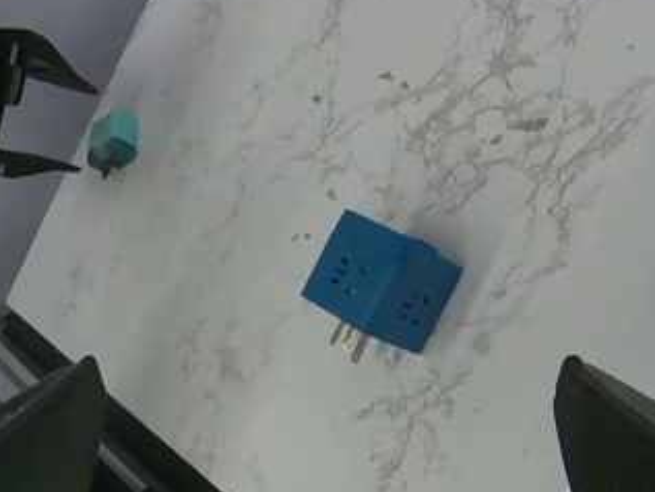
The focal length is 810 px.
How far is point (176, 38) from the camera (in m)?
0.749
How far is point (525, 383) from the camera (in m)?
0.438
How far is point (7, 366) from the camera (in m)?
0.757
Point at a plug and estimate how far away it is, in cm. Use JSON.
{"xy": [385, 282], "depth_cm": 44.1}
